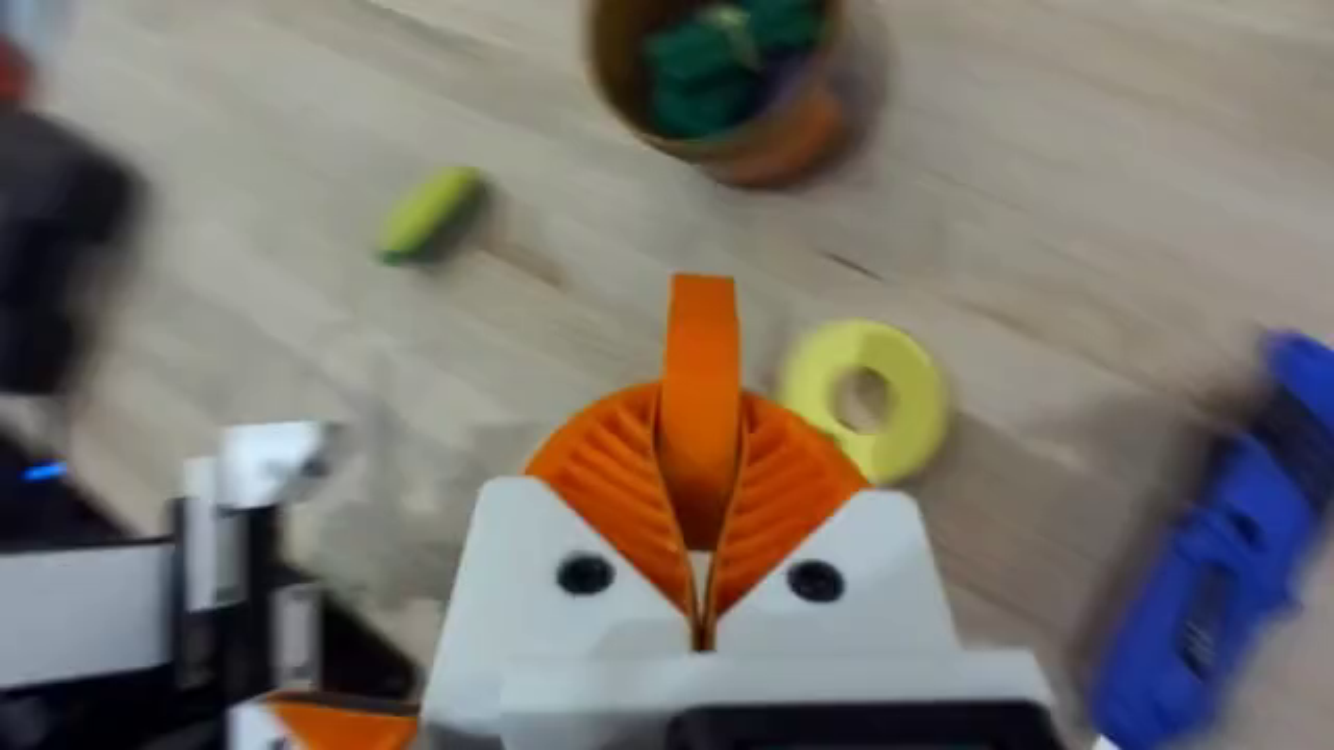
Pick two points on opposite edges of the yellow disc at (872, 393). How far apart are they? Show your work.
Actual span ≈ 9.5 cm
Endpoints: (808, 337), (937, 450)
Span in the image = √((937 - 808)² + (450 - 337)²) = 171 px
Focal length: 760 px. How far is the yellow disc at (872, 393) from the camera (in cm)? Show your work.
Depth = focal length · actual span / span in the image = 760 · 9.5 / 171 = 42.2 cm
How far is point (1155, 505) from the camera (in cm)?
39.1
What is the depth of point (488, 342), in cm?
53.9
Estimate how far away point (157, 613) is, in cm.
35.5
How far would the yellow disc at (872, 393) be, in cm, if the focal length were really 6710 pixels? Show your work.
Depth = focal length · actual span / span in the image = 6710 · 9.5 / 171 = 372.8 cm
